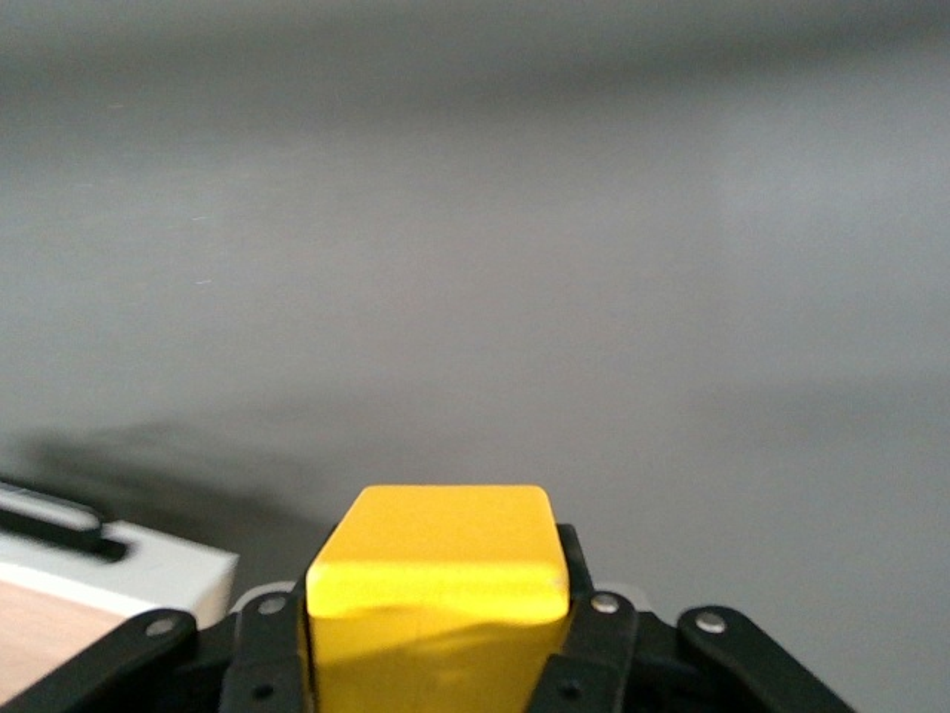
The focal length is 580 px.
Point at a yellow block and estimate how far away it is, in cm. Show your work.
Position in the image: (437, 585)
Edges: (308, 599), (567, 599)
Apparent span = 567 − 308 = 259 px
Physical span ≈ 4.8 cm
Depth = focal length × physical span ÷ apparent span = 580 × 4.8 ÷ 259 = 10.7 cm
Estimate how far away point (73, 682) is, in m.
0.093
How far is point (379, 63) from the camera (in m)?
0.465
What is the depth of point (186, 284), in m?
0.514
